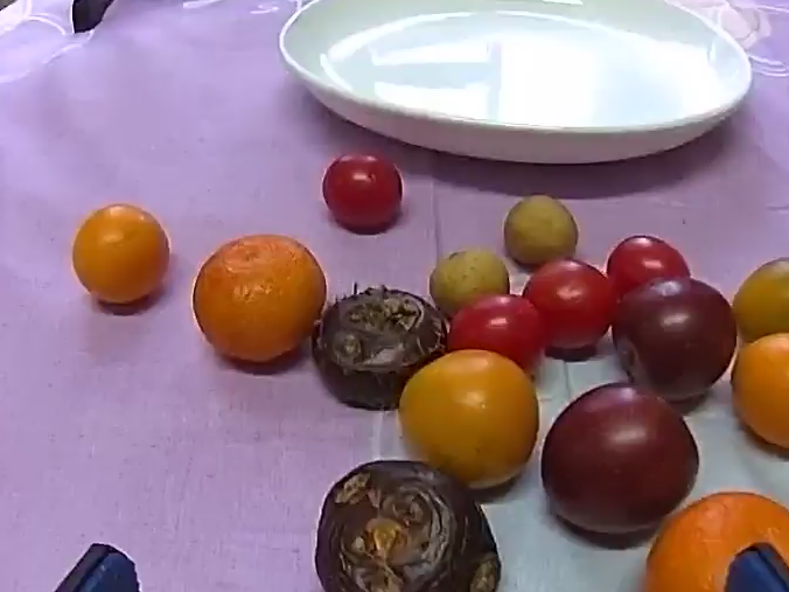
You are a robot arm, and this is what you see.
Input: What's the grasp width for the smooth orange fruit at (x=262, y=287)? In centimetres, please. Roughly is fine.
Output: approx. 4 cm
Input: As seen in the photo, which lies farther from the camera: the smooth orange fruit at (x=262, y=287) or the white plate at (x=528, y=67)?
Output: the white plate
